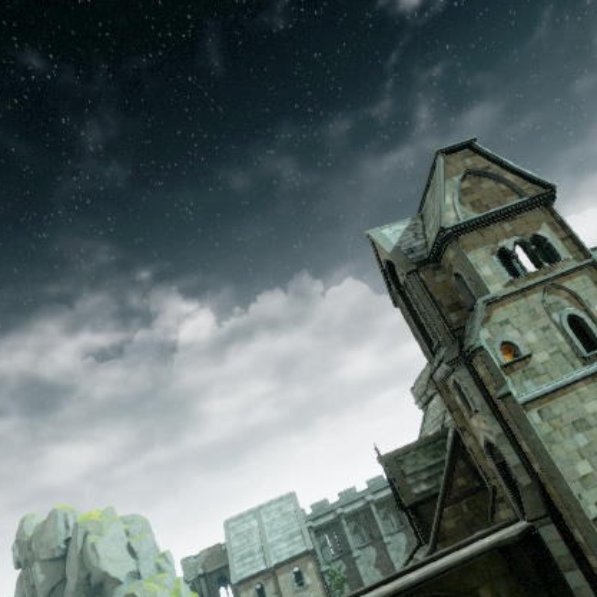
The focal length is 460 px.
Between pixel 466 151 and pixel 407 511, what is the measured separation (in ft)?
73.1

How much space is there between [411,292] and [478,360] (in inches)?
208

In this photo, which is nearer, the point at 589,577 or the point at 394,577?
the point at 589,577

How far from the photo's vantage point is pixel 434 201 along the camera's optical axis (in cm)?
2494

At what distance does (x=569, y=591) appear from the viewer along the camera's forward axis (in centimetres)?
1832

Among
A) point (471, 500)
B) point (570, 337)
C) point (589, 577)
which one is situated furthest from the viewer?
point (471, 500)

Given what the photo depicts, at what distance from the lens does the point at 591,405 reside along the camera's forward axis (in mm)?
18890

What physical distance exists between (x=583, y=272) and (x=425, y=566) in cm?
1570

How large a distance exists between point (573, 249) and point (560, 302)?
3096mm

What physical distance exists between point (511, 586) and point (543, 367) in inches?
345

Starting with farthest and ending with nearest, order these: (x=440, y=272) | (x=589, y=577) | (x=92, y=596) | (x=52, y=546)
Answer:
(x=52, y=546), (x=92, y=596), (x=440, y=272), (x=589, y=577)

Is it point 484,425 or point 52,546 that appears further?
point 52,546

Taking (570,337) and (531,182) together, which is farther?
(531,182)

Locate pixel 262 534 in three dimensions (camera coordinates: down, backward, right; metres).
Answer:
(25.21, -50.43, -3.75)

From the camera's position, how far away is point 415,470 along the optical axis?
1142 inches

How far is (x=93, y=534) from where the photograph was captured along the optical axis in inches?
1979

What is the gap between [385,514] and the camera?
175ft

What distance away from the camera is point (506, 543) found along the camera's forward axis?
18.8 m

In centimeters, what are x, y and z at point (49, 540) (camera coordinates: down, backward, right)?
(2711, -5313, -2807)

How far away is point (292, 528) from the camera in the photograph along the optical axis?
5016 centimetres

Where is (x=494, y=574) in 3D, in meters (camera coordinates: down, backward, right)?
(10.94, -18.68, 7.86)

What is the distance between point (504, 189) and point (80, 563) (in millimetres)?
53499

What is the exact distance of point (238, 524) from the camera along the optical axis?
172 ft
